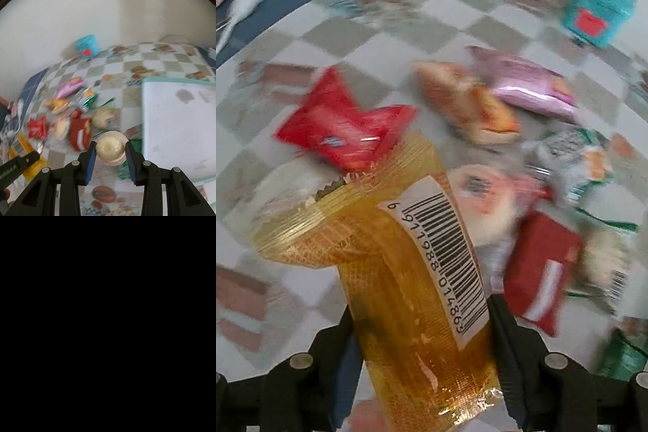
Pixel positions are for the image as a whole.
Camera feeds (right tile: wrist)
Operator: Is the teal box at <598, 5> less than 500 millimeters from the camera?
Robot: yes
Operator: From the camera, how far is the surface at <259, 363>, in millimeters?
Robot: approx. 174 millimeters
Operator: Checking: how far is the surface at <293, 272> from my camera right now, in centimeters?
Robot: approx. 20.1 centimeters
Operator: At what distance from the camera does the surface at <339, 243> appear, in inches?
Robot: approx. 3.3 inches
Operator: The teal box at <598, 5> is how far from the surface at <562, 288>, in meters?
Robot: approx. 0.349 meters
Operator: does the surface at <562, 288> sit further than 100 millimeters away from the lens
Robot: yes
